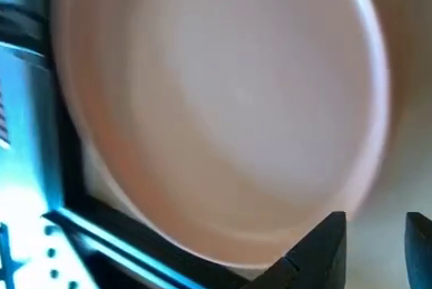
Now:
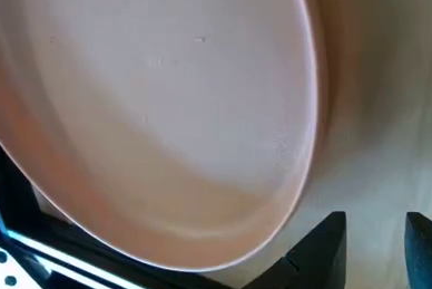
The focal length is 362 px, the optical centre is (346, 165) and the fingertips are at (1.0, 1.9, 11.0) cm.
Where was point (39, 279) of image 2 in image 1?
[80, 255]
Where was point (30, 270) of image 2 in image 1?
[74, 246]
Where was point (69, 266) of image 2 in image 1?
[111, 246]
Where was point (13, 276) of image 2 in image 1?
[54, 249]
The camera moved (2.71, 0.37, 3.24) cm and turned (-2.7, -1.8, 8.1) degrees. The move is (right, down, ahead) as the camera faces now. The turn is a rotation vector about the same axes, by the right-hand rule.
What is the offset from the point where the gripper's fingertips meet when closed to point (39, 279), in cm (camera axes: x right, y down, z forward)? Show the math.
In image 1: (80, 255)
Lens distortion: small
With the camera's turn undone = (80, 255) rotated by (2.7, 1.8, -8.1) degrees = (114, 270)
Parallax in x = 114 - 39 = 75 px
Pixels from centre = 114 - 346 = -232 px
Depth = (focal length × move right - pixels from centre × move ahead) / parallax = (362 × 2.71 - (-232) × 3.24) / 75 = (981.02 - (-751.68)) / 75 = 1732.7 / 75 = 23.1 cm
Right of the camera ≈ -19.9 cm
Down from the camera ≈ 7.3 cm
Offset = (right, down, depth) - fingertips = (-19.9, 7.3, 23.1) - (1.0, 1.9, 11.0) = (-20.9, 5.4, 12.1) cm
If I closed now, would that point be between the fingertips? no
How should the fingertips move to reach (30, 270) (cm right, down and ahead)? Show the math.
In image 1: (74, 246)
Lens distortion: small
With the camera's turn undone = (74, 246) rotated by (2.7, 1.8, -8.1) degrees = (107, 262)
Parallax in x = 107 - 30 = 77 px
Pixels from centre = 107 - 346 = -239 px
Depth = (focal length × move right - pixels from centre × move ahead) / parallax = (362 × 2.71 - (-239) × 3.24) / 77 = (981.02 - (-774.36)) / 77 = 1755.38 / 77 = 22.8 cm
Right of the camera ≈ -20.2 cm
Down from the camera ≈ 6.7 cm
Offset = (right, down, depth) - fingertips = (-20.2, 6.7, 22.8) - (1.0, 1.9, 11.0) = (-21.2, 4.8, 11.8) cm
If I closed now, would that point be between the fingertips? no
